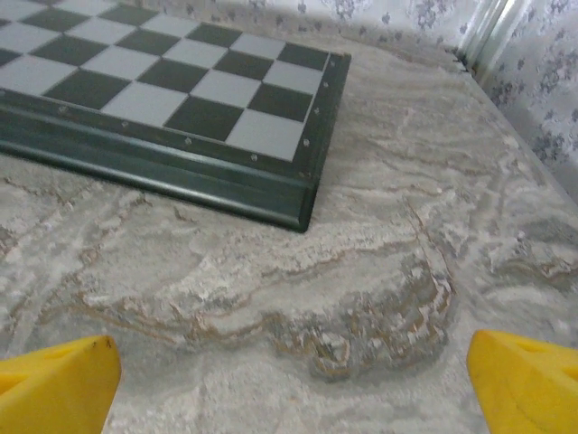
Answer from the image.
Question: From the camera, how far is the surface at (x=83, y=206)? Reply in plain English.
Answer: Its depth is about 0.213 m.

Question: How much farther than the surface at (x=452, y=415) is the surface at (x=494, y=158) from the camera? Reply in plain English.
Answer: Estimated 0.148 m.

Question: Between the surface at (x=96, y=382) and the surface at (x=122, y=383), what's closest to the camera? Reply in plain English.
Answer: The surface at (x=96, y=382), I think.

Question: For the surface at (x=449, y=105) and the surface at (x=361, y=273), whose distance to the camera is larger? Reply in plain English.
Answer: The surface at (x=449, y=105) is deeper.

Question: what's the real distance the surface at (x=449, y=105) to the surface at (x=83, y=206)
Reply in plain English.
Answer: Close to 0.346 m.

Question: What's the 3D distance the surface at (x=494, y=158) to the surface at (x=96, y=382)? Reply in plain English.
Answer: Somewhere around 0.334 m.

